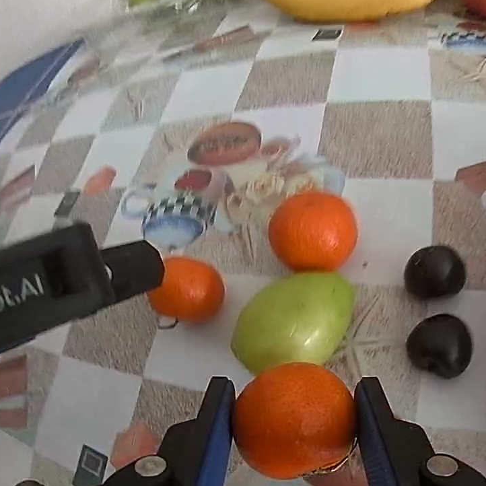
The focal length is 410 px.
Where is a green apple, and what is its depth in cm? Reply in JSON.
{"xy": [297, 320], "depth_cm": 15.4}
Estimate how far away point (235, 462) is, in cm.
16.7
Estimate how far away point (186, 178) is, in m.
0.25
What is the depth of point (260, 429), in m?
0.11
